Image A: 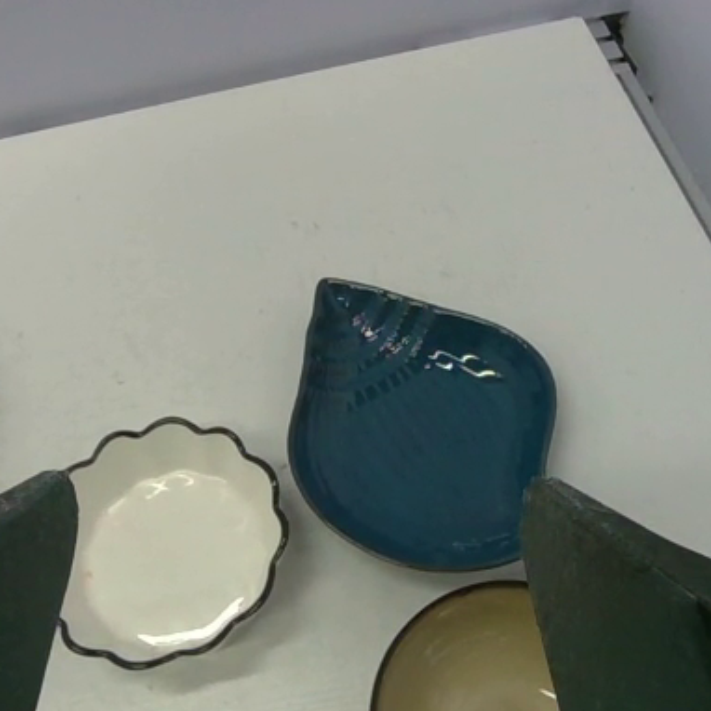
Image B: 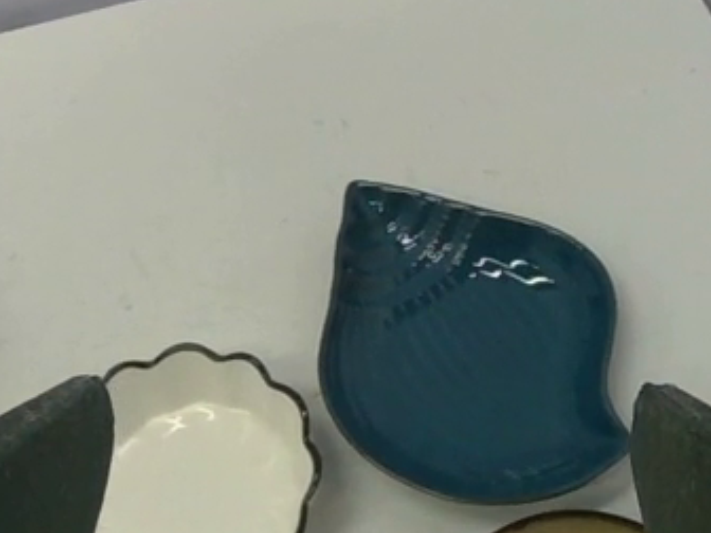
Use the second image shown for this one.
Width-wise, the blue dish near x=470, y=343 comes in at 14.8cm.
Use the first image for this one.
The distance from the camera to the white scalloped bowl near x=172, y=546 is 47.1cm.
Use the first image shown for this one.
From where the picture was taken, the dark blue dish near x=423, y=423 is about 48.2cm away.
